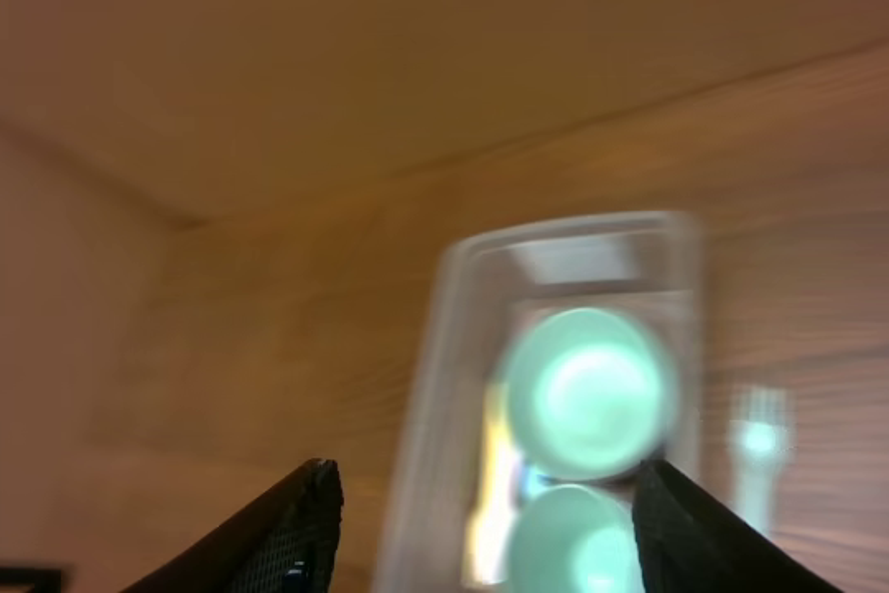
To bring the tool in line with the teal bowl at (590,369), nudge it right.
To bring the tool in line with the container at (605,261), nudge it right.
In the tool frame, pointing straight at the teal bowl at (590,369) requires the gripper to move down.
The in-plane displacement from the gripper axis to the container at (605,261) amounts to 3.7 inches to the right and 2.9 inches down.
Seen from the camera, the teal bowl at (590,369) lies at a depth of 16.3 inches.
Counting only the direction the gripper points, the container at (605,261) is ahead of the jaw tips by 12.2 inches.
